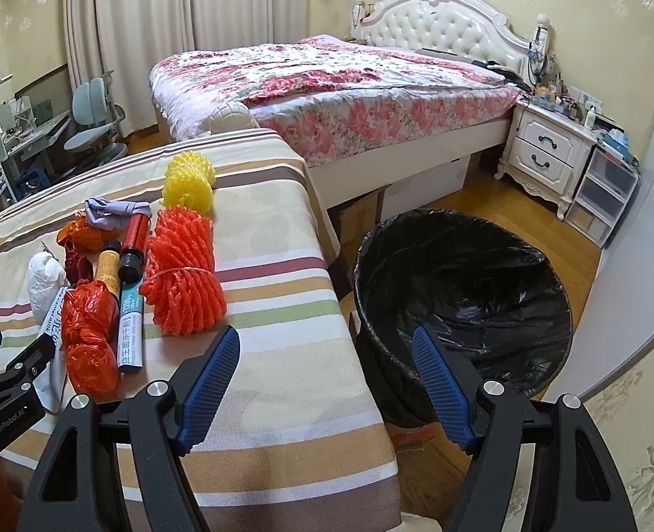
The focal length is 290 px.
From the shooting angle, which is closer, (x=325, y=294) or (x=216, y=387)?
(x=216, y=387)

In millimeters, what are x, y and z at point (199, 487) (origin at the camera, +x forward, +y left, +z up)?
(105, 64, -111)

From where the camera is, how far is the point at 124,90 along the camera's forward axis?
5.886ft

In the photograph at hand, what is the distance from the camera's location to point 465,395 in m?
0.071

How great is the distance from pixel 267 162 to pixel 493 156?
6.046 feet

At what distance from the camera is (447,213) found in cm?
37.3

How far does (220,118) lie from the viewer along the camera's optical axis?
1.647 ft

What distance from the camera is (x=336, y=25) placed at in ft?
7.789

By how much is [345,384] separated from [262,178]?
233 mm

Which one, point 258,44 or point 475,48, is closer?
point 475,48

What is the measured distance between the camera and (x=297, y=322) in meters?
0.181

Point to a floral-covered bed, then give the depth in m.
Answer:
(326,82), 0.693 m

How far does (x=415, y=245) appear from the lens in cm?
38.3

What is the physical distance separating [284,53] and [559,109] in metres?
1.758

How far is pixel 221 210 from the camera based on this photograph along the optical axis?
0.857ft

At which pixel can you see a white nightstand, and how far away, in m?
(549, 154), 1.188 m

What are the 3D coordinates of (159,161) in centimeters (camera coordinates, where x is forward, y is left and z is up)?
(35.5, 24.3, 14.9)

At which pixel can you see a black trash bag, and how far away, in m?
(464, 290), 0.420 m

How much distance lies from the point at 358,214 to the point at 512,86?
1258mm

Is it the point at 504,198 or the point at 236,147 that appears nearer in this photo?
the point at 236,147
